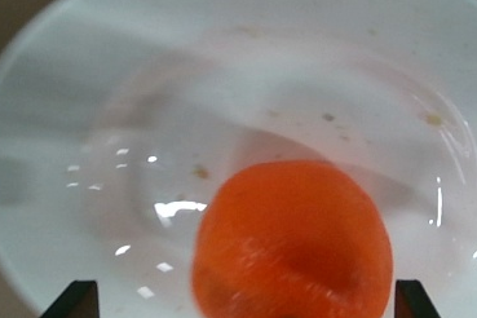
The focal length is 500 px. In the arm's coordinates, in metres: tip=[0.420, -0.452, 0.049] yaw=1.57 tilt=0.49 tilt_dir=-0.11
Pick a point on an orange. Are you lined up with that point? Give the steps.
Orange: at (291, 257)
Spot straight below the gripper: (249, 282)
Error right in the image ≈ 0.014 m
Error up in the image ≈ 0.007 m
Image right, in the arm's axes = (cos(yaw), sin(yaw)) = (cos(1.57), sin(1.57)) = (0.001, 1.000)
Image up, in the arm's axes = (-sin(yaw), cos(yaw)) = (-1.000, 0.001)
Move = error right * image right + error up * image up = 0.014 * (0.001, 1.000) + 0.007 * (-1.000, 0.001) = (-0.007, 0.014) m
New position = tip + move = (0.420, -0.452) + (-0.007, 0.014) = (0.413, -0.438) m
Distance to move = sqrt((-0.007)^2 + 0.014^2) = 0.016 m
Lined up (within 0.02 m)? 0.016 < 0.02, so yes
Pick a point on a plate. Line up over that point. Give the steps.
Plate: at (44, 83)
Spot straight below the gripper: (249, 282)
Error right in the image ≈ -0.074 m
Error up in the image ≈ 0.052 m
Image right, in the arm's axes = (cos(yaw), sin(yaw)) = (cos(1.57), sin(1.57)) = (0.001, 1.000)
Image up, in the arm's axes = (-sin(yaw), cos(yaw)) = (-1.000, 0.001)
Move = error right * image right + error up * image up = -0.074 * (0.001, 1.000) + 0.052 * (-1.000, 0.001) = (-0.052, -0.074) m
New position = tip + move = (0.420, -0.452) + (-0.052, -0.074) = (0.368, -0.526) m
Distance to move = sqrt((-0.052)^2 + (-0.074)^2) = 0.090 m
Lined up before the move (within 0.02 m)? 0.090 >= 0.02, so no
